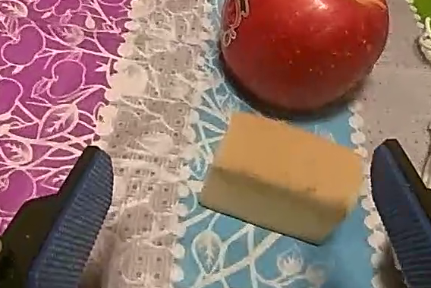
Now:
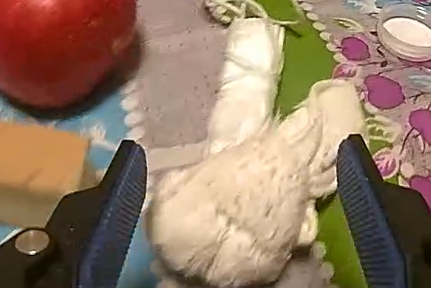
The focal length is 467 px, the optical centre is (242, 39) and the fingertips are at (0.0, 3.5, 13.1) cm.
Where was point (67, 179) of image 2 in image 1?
[351, 197]
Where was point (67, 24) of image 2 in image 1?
[347, 40]
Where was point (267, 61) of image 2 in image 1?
out of view
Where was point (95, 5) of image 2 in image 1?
[369, 28]
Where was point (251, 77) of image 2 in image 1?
out of view
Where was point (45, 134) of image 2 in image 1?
[317, 141]
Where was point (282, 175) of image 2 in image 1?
out of view
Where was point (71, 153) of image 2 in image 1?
[351, 170]
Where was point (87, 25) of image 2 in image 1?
[363, 46]
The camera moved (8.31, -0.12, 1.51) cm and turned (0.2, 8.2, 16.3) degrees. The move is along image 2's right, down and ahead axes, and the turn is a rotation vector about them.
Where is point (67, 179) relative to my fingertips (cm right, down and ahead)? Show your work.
Match in image 1: (351, 197)
Lens distortion: too large to triangulate
Depth by eye ≈ 13.7 cm
Right of the camera ≈ -5.6 cm
Down from the camera ≈ 4.5 cm
From the fingertips = (right, down, depth) − fingertips = (-5.6, 4.5, 13.7) − (0.0, 3.5, 13.1) = (-5.6, 1.0, 0.6) cm
Between the fingers? no
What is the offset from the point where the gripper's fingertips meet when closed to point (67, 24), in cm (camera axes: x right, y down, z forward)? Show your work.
Match in image 1: (347, 40)
Lens distortion: large, but it mostly cancels out here
Corrected for the turn = (347, 40) rotated by (-0.2, -8.2, -16.3) degrees = (276, 22)
Parallax in x = 276 − 67 = 209 px
Pixels from centre = 276 − 242 = 34 px
Depth = (focal length × move right − pixels from centre × move ahead) / parallax = (467 × 8.31 − 34 × 1.51) / 209 = (3880.77 − 51.34) / 209 = 3829.43 / 209 = 18.3 cm
Right of the camera ≈ -7.2 cm
Down from the camera ≈ -0.6 cm
From the fingertips = (right, down, depth) − fingertips = (-7.2, -0.6, 18.3) − (0.0, 3.5, 13.1) = (-7.2, -4.1, 5.2) cm
Between the fingers? no
